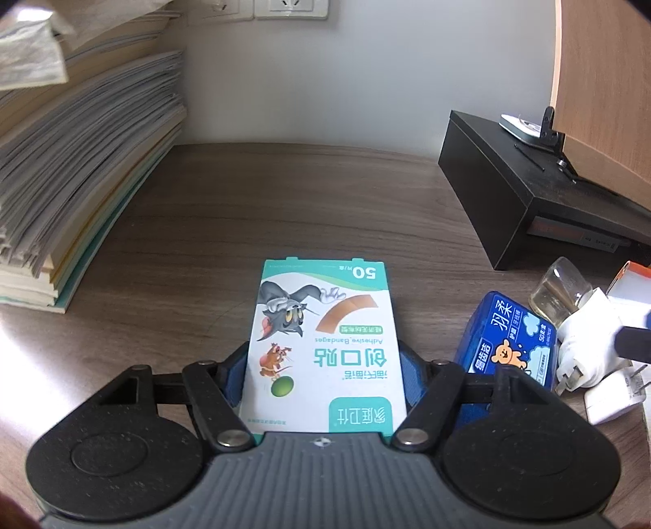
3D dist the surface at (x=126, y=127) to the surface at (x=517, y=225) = 14 inches
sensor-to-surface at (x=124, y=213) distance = 10 inches
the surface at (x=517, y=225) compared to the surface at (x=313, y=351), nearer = The surface at (x=313, y=351)
